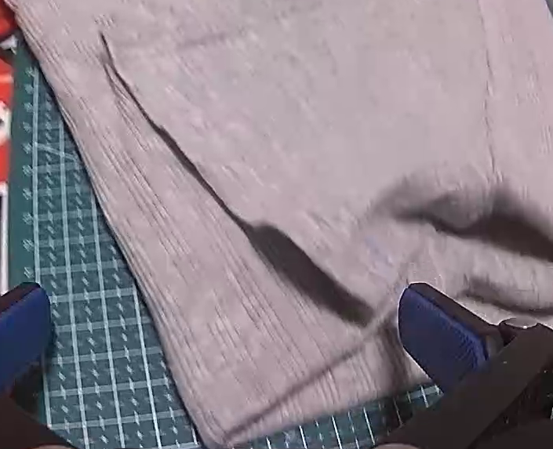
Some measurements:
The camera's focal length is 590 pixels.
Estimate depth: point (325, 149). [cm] 19.8 cm
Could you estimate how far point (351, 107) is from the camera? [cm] 21.2 cm
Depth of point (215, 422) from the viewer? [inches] 5.9 in
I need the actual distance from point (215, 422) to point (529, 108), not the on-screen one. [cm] 18.2 cm
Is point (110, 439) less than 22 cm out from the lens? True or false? true
